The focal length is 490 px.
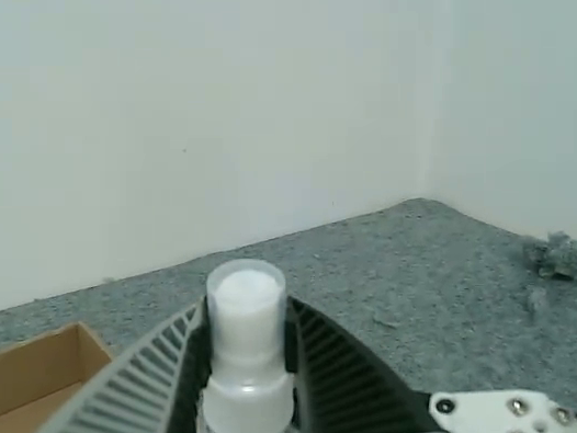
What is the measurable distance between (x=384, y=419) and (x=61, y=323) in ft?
1.388

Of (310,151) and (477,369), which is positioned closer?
(477,369)

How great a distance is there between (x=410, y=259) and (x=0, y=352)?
449mm

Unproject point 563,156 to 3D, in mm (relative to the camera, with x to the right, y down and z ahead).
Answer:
(353, -77, 652)

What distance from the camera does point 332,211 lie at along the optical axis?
709 mm

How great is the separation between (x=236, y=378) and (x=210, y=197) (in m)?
0.451

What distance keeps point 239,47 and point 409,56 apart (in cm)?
28.9

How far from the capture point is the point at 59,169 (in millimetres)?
451

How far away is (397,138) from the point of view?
0.752 meters

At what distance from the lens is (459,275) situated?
1.910 ft

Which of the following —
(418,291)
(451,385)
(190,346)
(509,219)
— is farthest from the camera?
(509,219)

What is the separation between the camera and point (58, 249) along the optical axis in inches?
18.62

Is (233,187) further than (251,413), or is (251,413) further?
(233,187)

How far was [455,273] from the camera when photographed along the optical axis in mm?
587

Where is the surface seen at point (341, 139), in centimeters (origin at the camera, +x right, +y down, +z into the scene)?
(7.2, -10.4, 67.5)

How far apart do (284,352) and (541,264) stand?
56.2cm

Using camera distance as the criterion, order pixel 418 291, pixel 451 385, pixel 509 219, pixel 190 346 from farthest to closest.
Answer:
pixel 509 219 > pixel 418 291 > pixel 451 385 > pixel 190 346

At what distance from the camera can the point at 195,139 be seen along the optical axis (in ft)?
1.744

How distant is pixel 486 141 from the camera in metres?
0.730

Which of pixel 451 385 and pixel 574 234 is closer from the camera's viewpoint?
pixel 451 385

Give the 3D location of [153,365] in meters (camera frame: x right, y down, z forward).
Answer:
(-0.027, 0.030, 0.098)

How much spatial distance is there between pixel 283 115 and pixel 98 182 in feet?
0.766

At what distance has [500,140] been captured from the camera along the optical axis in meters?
0.712
